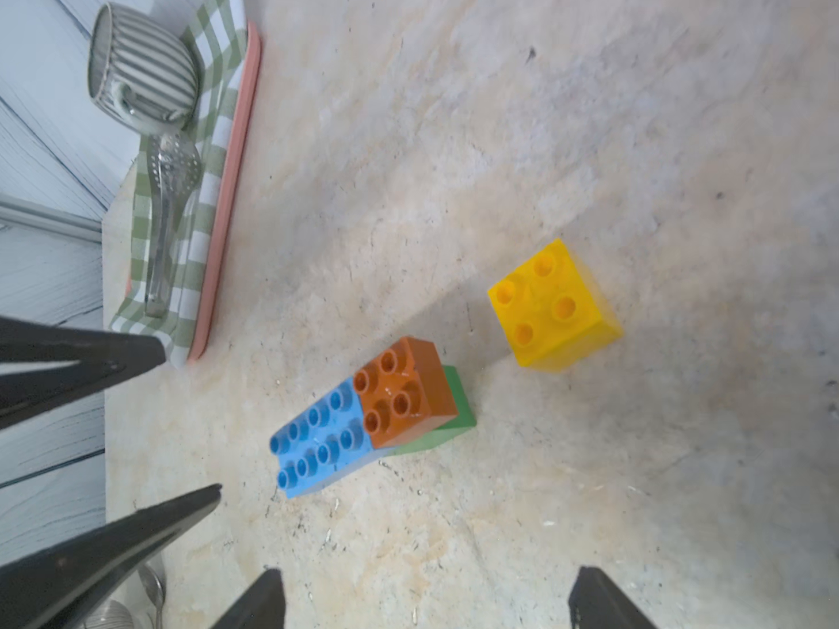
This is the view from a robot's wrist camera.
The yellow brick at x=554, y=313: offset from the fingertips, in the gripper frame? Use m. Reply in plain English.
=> You'd move 0.039 meters to the right, 0.042 meters up and 0.059 meters forward.
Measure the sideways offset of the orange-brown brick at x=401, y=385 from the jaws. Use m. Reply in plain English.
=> Best guess: 0.014 meters to the left.
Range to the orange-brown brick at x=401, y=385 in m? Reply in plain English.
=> 0.147 meters.
